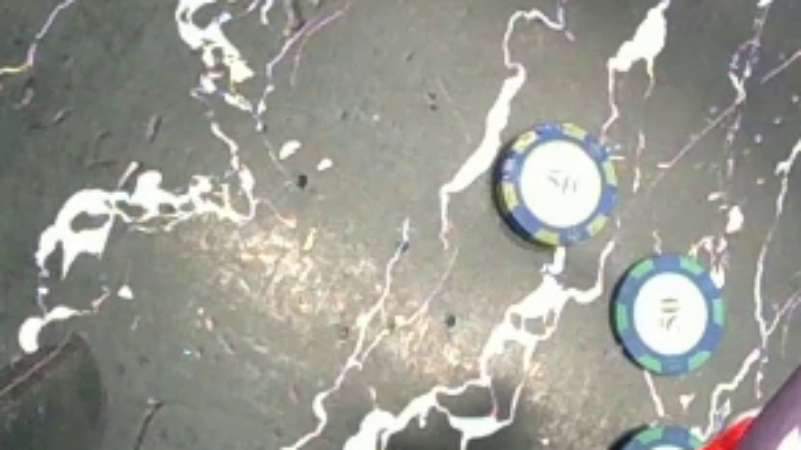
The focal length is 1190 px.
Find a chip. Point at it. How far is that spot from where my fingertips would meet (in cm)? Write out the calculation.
Where the fingertips would meet: pixel (442, 381), depth ≈ 14.9 cm
Chip: pixel (665, 303), depth ≈ 39.5 cm
Ahead = object depth − fingertip depth = 39.5 − 14.9 = 24.6 cm
Right of the fingertips ≈ 7.0 cm
Down from the fingertips ≈ 0.3 cm
Distance = √(ahead² + right² + down²) = √(24.6² + 7.0² + 0.3²) = 25.6 cm
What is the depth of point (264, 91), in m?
0.363
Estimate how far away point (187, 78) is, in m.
0.356
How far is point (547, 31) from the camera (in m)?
0.394
